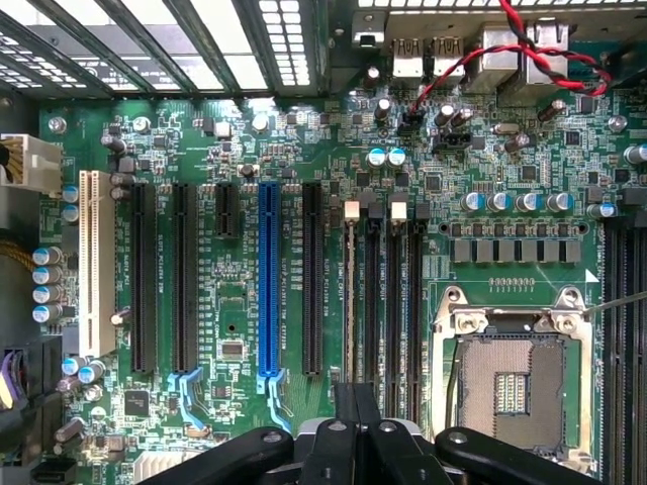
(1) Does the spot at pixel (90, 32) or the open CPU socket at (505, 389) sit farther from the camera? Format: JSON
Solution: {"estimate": "open CPU socket at (505, 389)"}
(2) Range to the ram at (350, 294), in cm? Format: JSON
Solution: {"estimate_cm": 19.0}
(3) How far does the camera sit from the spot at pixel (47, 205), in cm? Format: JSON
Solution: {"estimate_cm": 19.4}
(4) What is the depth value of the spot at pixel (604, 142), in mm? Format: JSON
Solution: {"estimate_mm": 189}
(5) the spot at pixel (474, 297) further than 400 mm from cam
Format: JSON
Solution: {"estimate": false}
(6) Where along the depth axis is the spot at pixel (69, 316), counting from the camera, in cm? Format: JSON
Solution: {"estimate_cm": 19.5}
